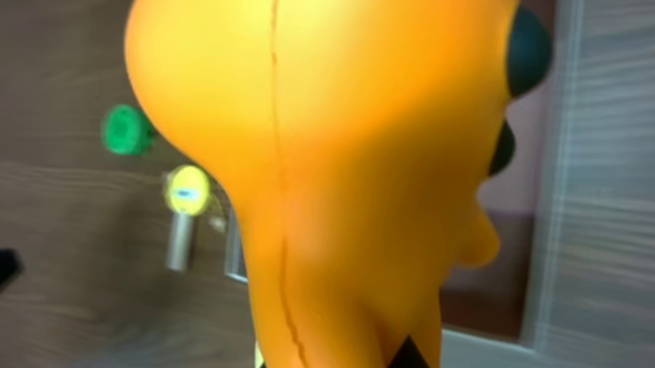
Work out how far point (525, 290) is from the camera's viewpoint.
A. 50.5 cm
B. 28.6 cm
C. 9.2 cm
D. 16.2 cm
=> B. 28.6 cm
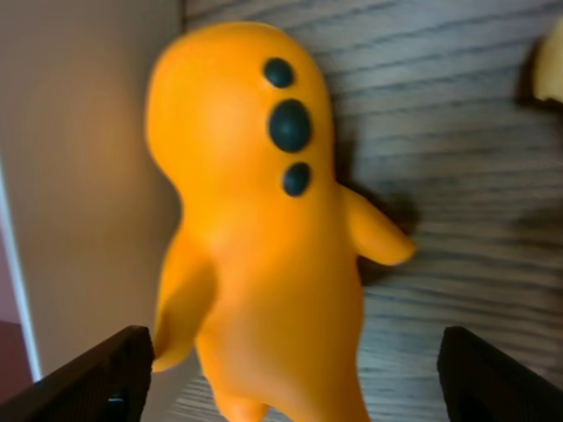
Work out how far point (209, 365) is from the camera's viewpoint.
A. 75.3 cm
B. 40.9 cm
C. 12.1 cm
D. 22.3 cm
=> C. 12.1 cm
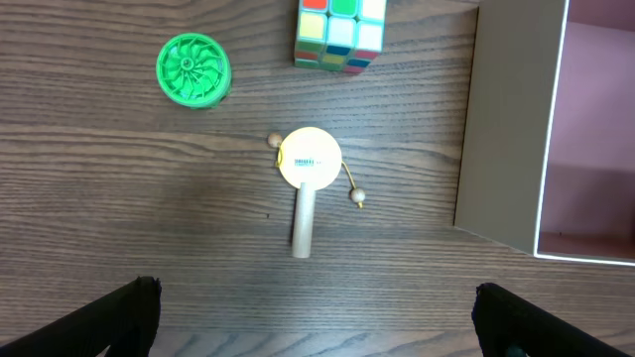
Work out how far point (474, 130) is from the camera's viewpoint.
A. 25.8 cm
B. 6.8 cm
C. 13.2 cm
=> A. 25.8 cm
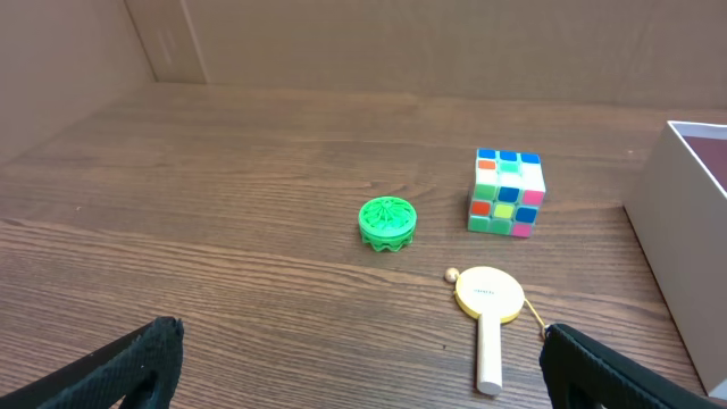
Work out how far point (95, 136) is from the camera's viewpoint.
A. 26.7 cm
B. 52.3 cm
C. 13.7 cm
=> B. 52.3 cm
